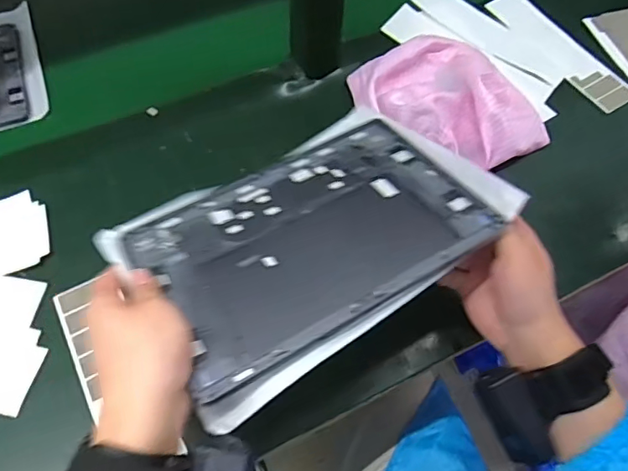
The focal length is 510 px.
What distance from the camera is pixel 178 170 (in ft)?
1.799

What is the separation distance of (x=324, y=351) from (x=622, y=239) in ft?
1.285

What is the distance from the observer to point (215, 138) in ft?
1.865

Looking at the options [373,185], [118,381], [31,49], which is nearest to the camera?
[118,381]

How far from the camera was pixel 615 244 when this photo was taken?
0.556 m

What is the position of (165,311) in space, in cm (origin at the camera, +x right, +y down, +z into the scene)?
(-9.2, 4.7, 32.0)

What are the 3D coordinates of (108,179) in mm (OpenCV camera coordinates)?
(-214, -58, 536)

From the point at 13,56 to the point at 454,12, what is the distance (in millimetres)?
560

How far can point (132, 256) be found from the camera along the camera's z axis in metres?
0.395

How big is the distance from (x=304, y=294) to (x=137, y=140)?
0.313 meters

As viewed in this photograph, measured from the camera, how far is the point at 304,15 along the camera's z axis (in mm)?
551

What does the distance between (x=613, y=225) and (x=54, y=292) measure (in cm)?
57.4

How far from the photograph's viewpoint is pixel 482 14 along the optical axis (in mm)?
679

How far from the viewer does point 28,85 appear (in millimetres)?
603

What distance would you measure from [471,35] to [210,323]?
51.5cm

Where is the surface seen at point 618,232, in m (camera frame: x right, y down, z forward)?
(0.328, -0.003, 0.554)

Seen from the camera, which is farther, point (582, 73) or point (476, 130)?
point (582, 73)

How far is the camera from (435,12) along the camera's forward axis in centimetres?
68.0

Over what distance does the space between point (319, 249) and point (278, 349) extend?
8.9 cm

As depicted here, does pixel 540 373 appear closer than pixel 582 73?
Yes

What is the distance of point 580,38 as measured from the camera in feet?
2.291

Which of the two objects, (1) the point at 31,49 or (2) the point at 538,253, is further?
(1) the point at 31,49

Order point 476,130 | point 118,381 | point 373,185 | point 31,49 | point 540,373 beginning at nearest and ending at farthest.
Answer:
point 118,381, point 540,373, point 373,185, point 476,130, point 31,49
